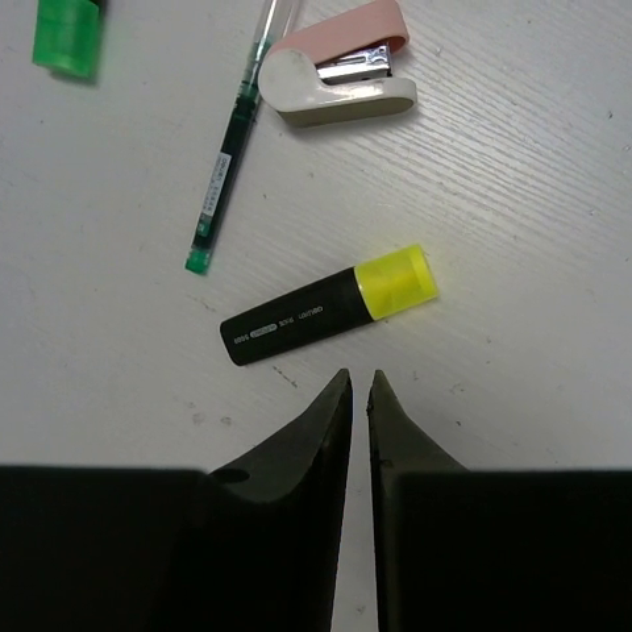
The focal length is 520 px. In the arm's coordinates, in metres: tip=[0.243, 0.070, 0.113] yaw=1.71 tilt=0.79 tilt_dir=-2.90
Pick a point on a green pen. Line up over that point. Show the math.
Green pen: pixel (204, 233)
Going straight down, the gripper lands at: (391, 335)
Gap right in the image ≈ -0.090 m
Gap up in the image ≈ 0.049 m
Image right, in the arm's axes = (cos(yaw), sin(yaw)) = (cos(1.71), sin(1.71)) = (-0.139, 0.990)
Image up, in the arm's axes = (-sin(yaw), cos(yaw)) = (-0.990, -0.139)
Move = gap right × image right + gap up × image up = -0.090 × (-0.139, 0.990) + 0.049 × (-0.990, -0.139) = (-0.036, -0.096) m
Goal = tip + move = (0.243, 0.070) + (-0.036, -0.096) = (0.207, -0.026) m
Distance to move = √((-0.036)² + (-0.096)²) = 0.103 m
Lined up before the move (within 0.02 m)? 0.103 ≥ 0.02, so no
